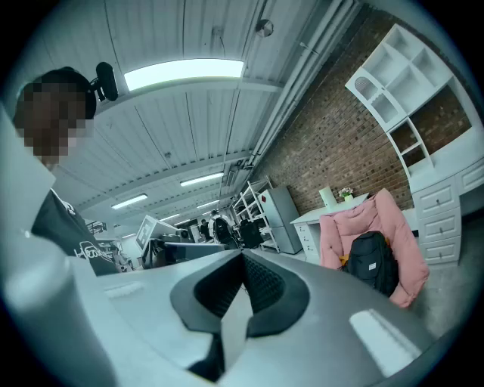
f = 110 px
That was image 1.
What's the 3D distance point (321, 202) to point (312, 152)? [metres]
Point (312, 152) lies at a distance from point (321, 202) of about 0.91m.
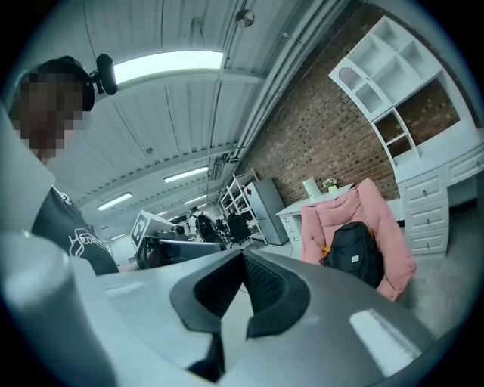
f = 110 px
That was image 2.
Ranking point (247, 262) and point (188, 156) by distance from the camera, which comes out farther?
Between point (247, 262) and point (188, 156), the greater distance from the camera belongs to point (188, 156).
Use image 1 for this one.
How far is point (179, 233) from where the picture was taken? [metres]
The z-distance from the camera to point (179, 233) is 0.22m.
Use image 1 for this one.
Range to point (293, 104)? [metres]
The scene depth at point (293, 104) is 1.56m.
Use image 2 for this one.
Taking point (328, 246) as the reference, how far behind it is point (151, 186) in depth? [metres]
Relative to point (328, 246), point (151, 186) is further back by 2.35m.
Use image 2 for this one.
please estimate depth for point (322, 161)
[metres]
Point (322, 161) appears at a camera distance of 1.47m.
